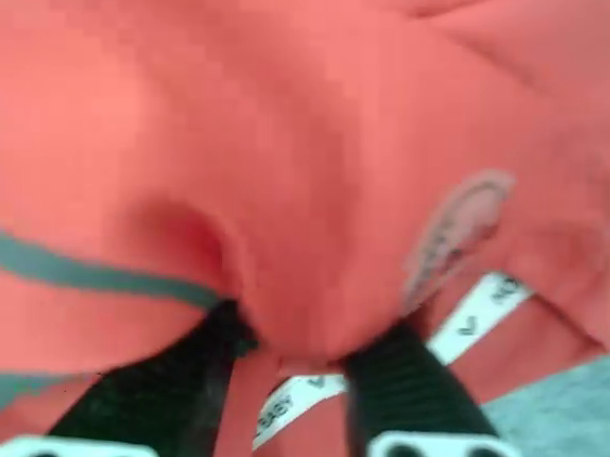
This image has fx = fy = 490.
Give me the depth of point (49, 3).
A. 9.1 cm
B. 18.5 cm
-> A
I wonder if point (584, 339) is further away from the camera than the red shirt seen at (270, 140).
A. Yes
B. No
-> A
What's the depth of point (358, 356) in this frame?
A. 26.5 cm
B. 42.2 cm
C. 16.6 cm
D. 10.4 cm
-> D
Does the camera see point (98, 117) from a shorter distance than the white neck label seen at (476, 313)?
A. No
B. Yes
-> B
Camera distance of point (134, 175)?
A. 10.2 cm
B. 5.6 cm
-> A
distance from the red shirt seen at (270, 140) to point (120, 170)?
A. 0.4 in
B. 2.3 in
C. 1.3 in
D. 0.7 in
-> C
